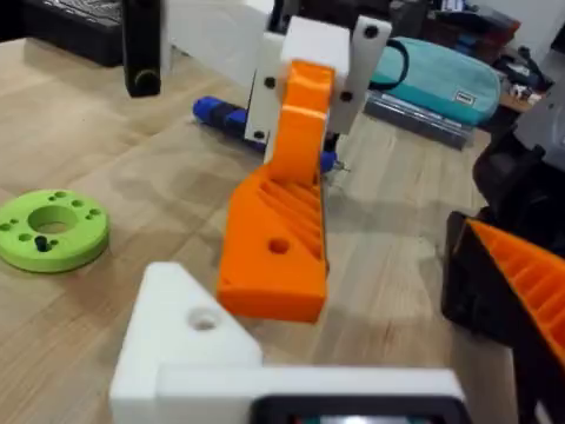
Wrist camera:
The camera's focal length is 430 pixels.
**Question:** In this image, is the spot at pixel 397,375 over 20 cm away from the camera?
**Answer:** No.

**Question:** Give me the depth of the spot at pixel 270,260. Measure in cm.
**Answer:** 14.1 cm.

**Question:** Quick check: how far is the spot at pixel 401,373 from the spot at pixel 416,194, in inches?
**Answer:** 21.5 in.

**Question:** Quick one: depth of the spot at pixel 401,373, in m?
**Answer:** 0.082 m.

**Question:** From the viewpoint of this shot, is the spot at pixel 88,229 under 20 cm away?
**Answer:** No.

